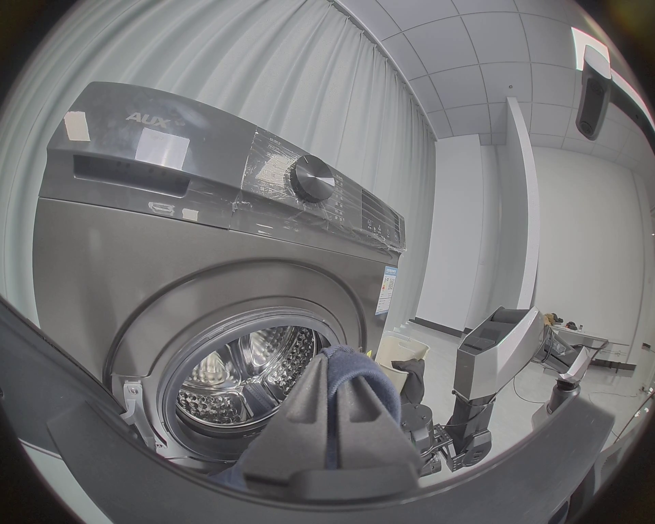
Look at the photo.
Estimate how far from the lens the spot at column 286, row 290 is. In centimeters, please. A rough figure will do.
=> Somewhere near 23 cm.
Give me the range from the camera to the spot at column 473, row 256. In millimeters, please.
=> Around 1951 mm.
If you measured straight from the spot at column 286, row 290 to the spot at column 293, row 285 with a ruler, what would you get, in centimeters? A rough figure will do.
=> ~1 cm
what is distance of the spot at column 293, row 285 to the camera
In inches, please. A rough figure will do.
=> Roughly 9 in from the viewpoint.
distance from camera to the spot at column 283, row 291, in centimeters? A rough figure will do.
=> It's about 22 cm away.
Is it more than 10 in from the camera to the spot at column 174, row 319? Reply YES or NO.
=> NO
